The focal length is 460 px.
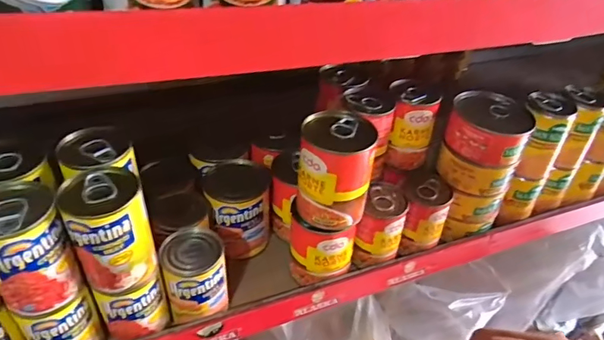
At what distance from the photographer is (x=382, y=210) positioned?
1.501 feet

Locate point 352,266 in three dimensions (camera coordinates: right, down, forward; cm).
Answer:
(5.6, 10.6, 49.8)

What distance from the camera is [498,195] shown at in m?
0.492

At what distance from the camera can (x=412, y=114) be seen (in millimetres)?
451

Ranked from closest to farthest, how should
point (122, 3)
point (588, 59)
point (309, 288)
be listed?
point (122, 3), point (309, 288), point (588, 59)

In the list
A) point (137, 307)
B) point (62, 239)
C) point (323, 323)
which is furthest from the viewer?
point (323, 323)

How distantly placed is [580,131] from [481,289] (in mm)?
405

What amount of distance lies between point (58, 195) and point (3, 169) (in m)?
0.060

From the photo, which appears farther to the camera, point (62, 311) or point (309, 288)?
point (309, 288)

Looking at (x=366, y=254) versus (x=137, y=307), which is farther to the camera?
(x=366, y=254)

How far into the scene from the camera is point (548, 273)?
77.0 centimetres

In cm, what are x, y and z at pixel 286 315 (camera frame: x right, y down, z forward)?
(-1.4, 14.4, 45.5)

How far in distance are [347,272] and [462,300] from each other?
0.363 meters

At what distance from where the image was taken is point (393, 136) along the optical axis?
47.6 centimetres

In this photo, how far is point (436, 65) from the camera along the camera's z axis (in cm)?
80.3

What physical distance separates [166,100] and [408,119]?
0.514 meters

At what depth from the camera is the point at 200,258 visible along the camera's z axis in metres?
0.408

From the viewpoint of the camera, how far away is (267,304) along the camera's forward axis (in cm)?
44.2

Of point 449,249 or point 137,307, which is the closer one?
point 137,307

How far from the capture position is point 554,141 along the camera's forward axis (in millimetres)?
471

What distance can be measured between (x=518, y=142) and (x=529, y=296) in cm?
46.5

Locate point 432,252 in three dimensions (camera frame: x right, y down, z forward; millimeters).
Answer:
(146, 92, 501)

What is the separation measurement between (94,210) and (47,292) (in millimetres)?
73
